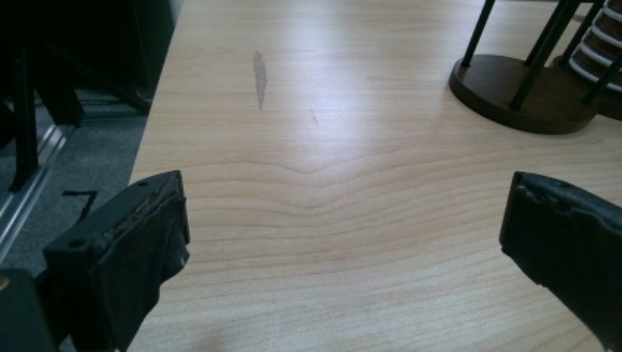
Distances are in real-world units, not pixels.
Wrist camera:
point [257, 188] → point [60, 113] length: 145.2 cm
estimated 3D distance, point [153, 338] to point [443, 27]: 41.6 cm
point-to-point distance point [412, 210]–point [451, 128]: 9.0 cm
